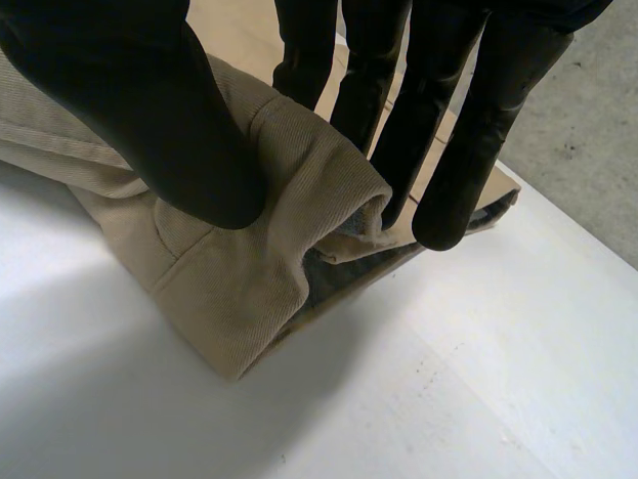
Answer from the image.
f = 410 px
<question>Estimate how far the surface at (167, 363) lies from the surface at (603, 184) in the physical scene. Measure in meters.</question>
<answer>It's about 0.66 m.</answer>
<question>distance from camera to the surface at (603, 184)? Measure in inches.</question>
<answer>Its depth is about 23 in.</answer>
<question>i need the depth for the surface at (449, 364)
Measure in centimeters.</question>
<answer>19 cm.</answer>
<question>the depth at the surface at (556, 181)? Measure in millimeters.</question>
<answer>Its depth is about 622 mm.</answer>
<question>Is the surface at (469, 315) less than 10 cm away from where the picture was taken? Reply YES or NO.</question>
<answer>NO</answer>
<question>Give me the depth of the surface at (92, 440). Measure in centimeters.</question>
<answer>Around 11 cm.</answer>
